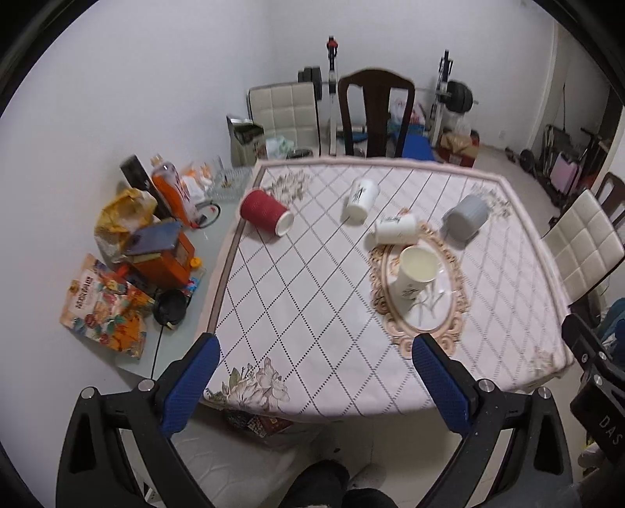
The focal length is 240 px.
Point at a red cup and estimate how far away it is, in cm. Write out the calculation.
Pixel: (268, 214)
Edge pixels: (258, 227), (275, 199)
Size in the image = √((275 - 258)² + (227 - 199)²) = 33 px
True size ≈ 7.3 cm
Distance = focal length × true size / size in the image = 240 × 7.3 / 33 = 53.1 cm
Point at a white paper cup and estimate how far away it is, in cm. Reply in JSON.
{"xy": [420, 265], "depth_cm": 38.2}
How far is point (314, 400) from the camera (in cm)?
35.3
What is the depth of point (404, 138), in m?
1.192
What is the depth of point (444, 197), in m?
0.598
